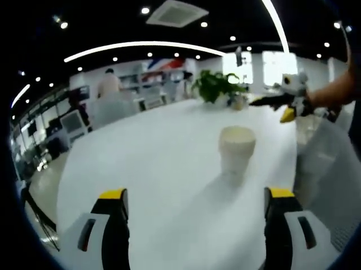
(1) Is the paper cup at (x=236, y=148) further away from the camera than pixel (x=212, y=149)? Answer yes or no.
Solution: No.
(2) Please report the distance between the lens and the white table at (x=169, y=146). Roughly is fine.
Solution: The distance between the lens and the white table at (x=169, y=146) is 17 in.
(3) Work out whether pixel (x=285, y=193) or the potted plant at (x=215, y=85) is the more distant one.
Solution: When pixel (x=285, y=193) and the potted plant at (x=215, y=85) are compared by camera distance, the farther is the potted plant at (x=215, y=85).
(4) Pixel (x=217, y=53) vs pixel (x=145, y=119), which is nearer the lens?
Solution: Comparing pixel (x=217, y=53) with pixel (x=145, y=119), the nearer to the camera is pixel (x=145, y=119).
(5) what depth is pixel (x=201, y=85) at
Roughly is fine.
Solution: Relative to the camera, pixel (x=201, y=85) sits at a depth of 31 in.
